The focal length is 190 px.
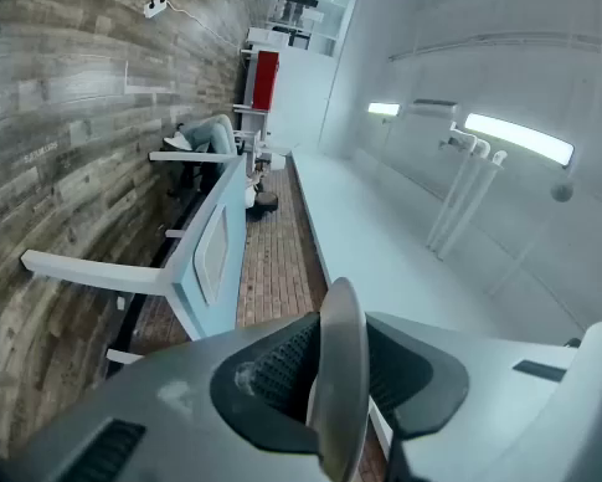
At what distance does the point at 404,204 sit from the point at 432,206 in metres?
0.60

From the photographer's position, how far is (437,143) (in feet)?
5.67

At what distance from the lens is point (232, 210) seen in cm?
105.9

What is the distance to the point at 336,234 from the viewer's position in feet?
6.31

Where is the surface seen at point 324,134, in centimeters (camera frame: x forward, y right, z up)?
(435.9, 54.7, 273.9)

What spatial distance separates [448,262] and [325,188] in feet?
6.70

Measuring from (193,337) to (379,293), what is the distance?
4.138 ft

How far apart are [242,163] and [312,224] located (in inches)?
40.59

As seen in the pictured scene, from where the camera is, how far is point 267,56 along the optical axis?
2.71 m

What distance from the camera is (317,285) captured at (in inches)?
60.84

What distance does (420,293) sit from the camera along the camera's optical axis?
1.40 m

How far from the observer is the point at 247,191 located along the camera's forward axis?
1848mm

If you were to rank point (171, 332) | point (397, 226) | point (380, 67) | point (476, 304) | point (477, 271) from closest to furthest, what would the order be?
point (171, 332), point (476, 304), point (477, 271), point (397, 226), point (380, 67)

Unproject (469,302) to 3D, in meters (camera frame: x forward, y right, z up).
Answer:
(1.334, 1.569, -0.641)

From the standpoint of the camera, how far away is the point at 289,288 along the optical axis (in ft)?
4.86

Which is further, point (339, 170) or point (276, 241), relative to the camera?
point (339, 170)

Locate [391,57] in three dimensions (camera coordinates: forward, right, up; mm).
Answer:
(3003, 2063, 4510)

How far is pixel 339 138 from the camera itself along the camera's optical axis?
444.3cm

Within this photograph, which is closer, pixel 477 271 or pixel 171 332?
pixel 171 332

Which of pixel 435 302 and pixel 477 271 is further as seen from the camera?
pixel 477 271

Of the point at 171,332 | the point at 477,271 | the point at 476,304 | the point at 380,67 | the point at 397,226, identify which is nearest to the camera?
the point at 171,332

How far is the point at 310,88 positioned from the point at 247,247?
412.8cm

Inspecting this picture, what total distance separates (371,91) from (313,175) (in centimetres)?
302.8
